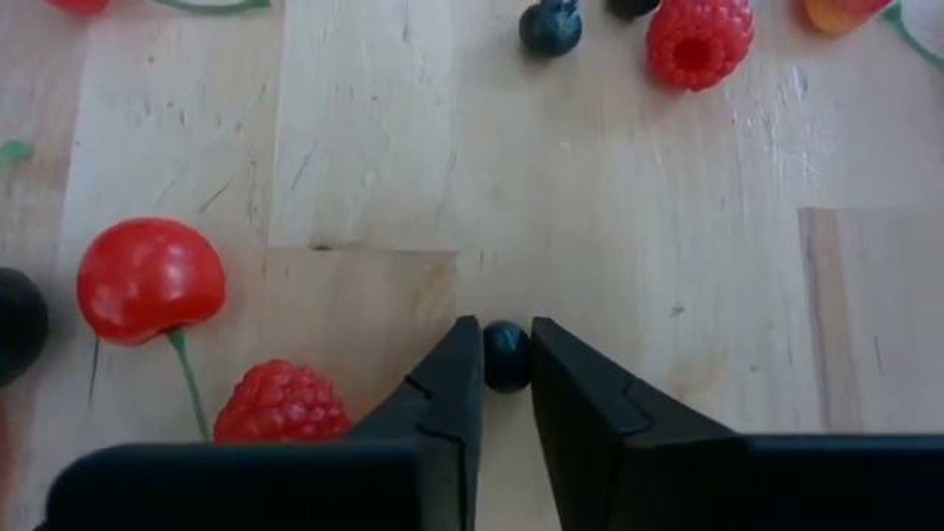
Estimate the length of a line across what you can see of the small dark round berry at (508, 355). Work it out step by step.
True size ≈ 1.5 cm
Edge pixels: (508, 322), (508, 393)
Apparent size = 393 − 322 = 71 px
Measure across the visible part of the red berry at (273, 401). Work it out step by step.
True size ≈ 2.1 cm
Edge pixels: (229, 401), (339, 401)
Apparent size = 339 − 229 = 110 px
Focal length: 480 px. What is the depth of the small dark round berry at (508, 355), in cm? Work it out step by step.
Distance from the camera = focal length × true size / apparent size = 480 × 1.5 / 71 = 10.1 cm
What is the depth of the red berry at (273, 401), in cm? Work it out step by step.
Distance from the camera = focal length × true size / apparent size = 480 × 2.1 / 110 = 9.2 cm
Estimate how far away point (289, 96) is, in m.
0.12
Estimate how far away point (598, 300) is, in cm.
11.5
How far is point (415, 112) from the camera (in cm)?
11.8
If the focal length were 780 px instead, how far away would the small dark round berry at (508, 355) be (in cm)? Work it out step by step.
Distance from the camera = focal length × true size / apparent size = 780 × 1.5 / 71 = 16.5 cm
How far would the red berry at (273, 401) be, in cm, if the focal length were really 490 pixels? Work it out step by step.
Distance from the camera = focal length × true size / apparent size = 490 × 2.1 / 110 = 9.4 cm
